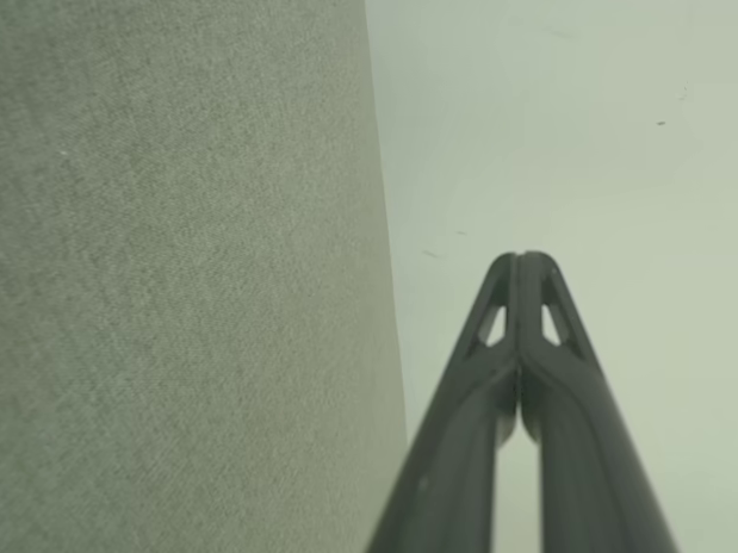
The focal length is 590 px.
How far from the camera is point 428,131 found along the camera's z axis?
0.585 meters

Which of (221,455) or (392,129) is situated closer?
(221,455)

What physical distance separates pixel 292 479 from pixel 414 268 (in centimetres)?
43.8

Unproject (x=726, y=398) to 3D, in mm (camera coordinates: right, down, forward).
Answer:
(445, 161, 672)

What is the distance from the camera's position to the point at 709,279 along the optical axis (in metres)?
0.584

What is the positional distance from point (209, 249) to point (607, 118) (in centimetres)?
45.0

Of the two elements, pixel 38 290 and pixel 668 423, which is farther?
pixel 668 423

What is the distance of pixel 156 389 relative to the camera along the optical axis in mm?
180

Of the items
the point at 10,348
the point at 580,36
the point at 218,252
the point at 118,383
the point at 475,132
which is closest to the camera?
the point at 10,348

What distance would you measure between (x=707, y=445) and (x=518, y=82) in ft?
1.835

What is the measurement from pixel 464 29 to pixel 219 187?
1.313ft

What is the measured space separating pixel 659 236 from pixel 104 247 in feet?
1.844

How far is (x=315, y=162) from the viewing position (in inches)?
9.81

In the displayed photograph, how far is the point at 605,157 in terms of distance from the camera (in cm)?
54.2

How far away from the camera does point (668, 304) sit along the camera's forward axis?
62.0 cm

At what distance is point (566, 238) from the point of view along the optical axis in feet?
2.008

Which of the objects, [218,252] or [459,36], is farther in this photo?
[459,36]

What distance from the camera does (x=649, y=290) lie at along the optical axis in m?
0.619

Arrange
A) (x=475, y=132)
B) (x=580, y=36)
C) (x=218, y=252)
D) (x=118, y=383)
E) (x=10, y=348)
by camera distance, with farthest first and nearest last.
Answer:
1. (x=475, y=132)
2. (x=580, y=36)
3. (x=218, y=252)
4. (x=118, y=383)
5. (x=10, y=348)

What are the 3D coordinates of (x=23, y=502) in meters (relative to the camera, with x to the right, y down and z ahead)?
(-0.073, 0.048, 0.148)

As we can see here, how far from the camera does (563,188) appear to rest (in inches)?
22.69

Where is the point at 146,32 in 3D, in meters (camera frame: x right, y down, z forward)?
(-0.053, -0.059, 0.148)

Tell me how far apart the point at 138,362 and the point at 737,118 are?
531 millimetres
